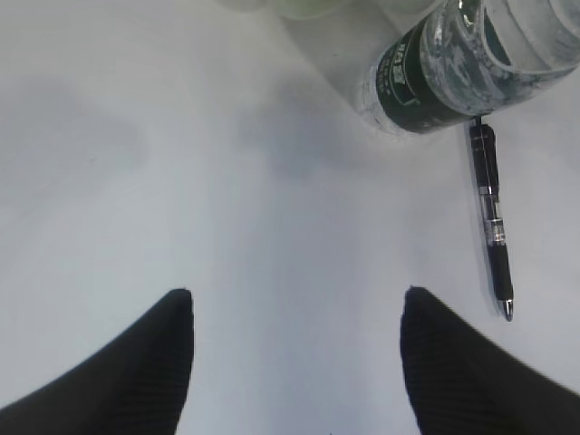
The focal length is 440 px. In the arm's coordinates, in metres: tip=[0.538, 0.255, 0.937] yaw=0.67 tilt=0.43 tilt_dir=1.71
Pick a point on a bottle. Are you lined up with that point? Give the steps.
Bottle: pixel (435, 82)
Where the gripper would land: (236, 252)
Error right in the image ≈ 0.085 m
Error up in the image ≈ 0.090 m
Image right, in the arm's axes = (cos(yaw), sin(yaw)) = (cos(0.67), sin(0.67)) = (0.784, 0.621)
Image up, in the arm's axes = (-sin(yaw), cos(yaw)) = (-0.621, 0.784)
Move = error right * image right + error up * image up = 0.085 * (0.784, 0.621) + 0.090 * (-0.621, 0.784) = (0.011, 0.123) m
Goal = tip + move = (0.538, 0.255) + (0.011, 0.123) = (0.549, 0.378) m
Length of the move = sqrt(0.011^2 + 0.123^2) = 0.123 m
Lined up (within 0.02 m)? 0.123 >= 0.02, so no
